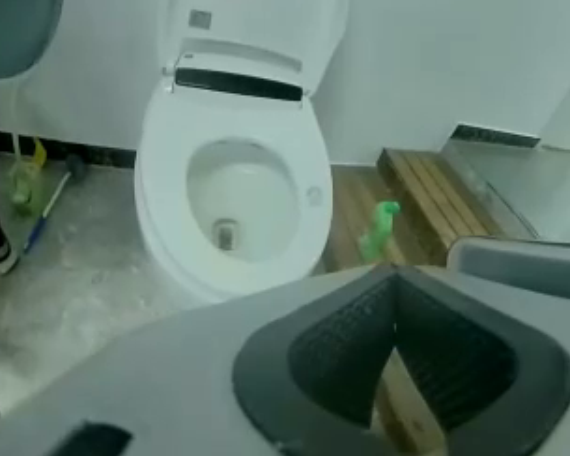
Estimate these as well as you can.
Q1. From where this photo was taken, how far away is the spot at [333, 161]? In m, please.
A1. In this image, the depth of the spot at [333, 161] is roughly 1.11 metres.

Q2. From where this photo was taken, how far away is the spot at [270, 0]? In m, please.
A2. In this image, the depth of the spot at [270, 0] is roughly 0.53 metres.

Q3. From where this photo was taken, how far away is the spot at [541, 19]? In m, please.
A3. In this image, the depth of the spot at [541, 19] is roughly 0.61 metres.

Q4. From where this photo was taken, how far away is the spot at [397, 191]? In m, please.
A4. In this image, the depth of the spot at [397, 191] is roughly 1.02 metres.

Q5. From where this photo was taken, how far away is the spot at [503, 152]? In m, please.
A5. In this image, the depth of the spot at [503, 152] is roughly 1.17 metres.

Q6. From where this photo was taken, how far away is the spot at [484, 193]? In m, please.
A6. In this image, the depth of the spot at [484, 193] is roughly 0.96 metres.

